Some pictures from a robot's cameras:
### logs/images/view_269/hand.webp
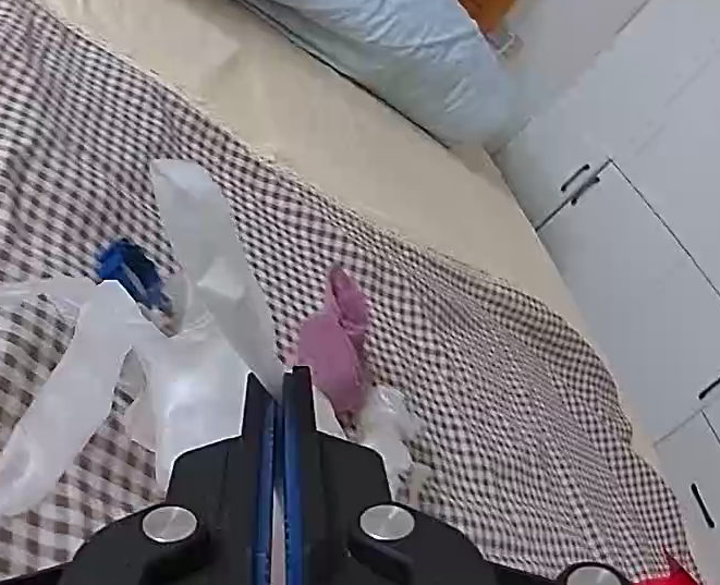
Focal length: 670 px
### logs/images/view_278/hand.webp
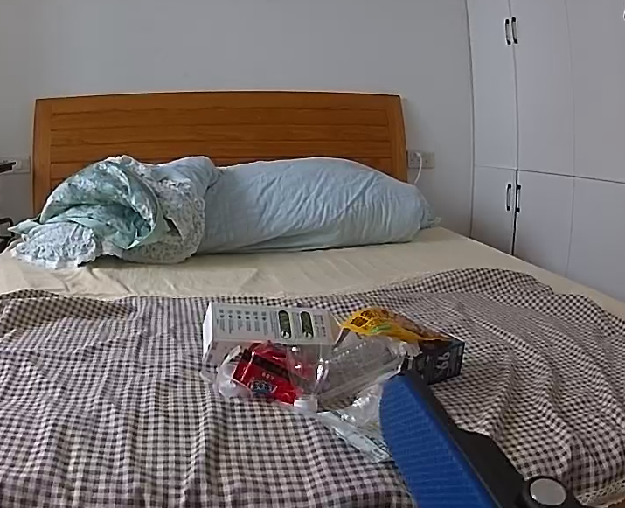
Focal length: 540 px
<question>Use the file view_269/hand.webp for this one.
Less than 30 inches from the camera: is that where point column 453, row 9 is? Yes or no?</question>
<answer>No</answer>
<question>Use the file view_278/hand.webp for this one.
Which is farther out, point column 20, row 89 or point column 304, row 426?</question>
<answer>Point column 20, row 89</answer>
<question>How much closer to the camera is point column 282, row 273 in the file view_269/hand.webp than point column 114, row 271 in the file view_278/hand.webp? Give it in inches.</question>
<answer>34.7 inches</answer>
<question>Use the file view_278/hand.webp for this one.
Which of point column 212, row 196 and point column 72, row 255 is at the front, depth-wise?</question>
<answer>Point column 72, row 255</answer>
